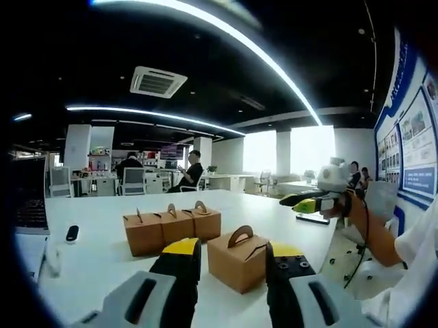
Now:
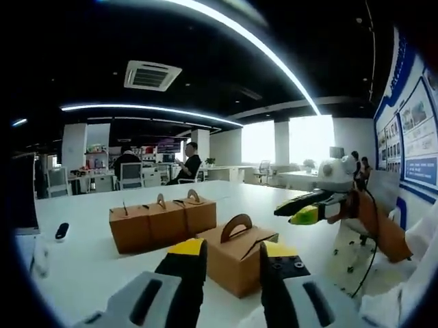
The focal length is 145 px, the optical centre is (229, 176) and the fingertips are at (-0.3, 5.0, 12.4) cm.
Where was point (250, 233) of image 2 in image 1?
[251, 240]
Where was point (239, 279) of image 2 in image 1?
[242, 278]
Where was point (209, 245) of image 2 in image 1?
[216, 249]
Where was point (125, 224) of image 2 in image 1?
[140, 231]
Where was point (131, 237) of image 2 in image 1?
[145, 242]
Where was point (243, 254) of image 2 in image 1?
[246, 256]
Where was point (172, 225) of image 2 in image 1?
[182, 232]
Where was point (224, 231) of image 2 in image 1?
[231, 239]
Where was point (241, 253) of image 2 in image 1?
[244, 256]
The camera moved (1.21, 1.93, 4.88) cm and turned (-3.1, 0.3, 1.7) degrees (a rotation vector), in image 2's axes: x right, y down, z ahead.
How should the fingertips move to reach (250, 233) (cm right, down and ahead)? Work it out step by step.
Match in image 1: (251, 240)
Lens distortion: small
Corrected for the turn = (251, 240) rotated by (3.1, -0.3, -1.7) degrees = (251, 230)
Disparity in y = 230 - 233 = -3 px, too small to triangulate
Depth by eye ≈ 21.6 cm
Right of the camera ≈ 3.2 cm
Down from the camera ≈ 9.0 cm
Offset = (right, down, depth) - fingertips = (3.2, 9.0, 21.6) - (-0.3, 5.0, 12.4) = (3.5, 4.0, 9.2) cm
Between the fingers? no
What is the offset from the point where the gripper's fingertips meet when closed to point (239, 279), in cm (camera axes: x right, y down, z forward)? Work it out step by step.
Match in image 1: (242, 278)
Lens distortion: too large to triangulate
Depth by eye ≈ 15.5 cm
Right of the camera ≈ 1.2 cm
Down from the camera ≈ 13.7 cm
Offset = (right, down, depth) - fingertips = (1.2, 13.7, 15.5) - (-0.3, 5.0, 12.4) = (1.5, 8.7, 3.1) cm
Between the fingers? no
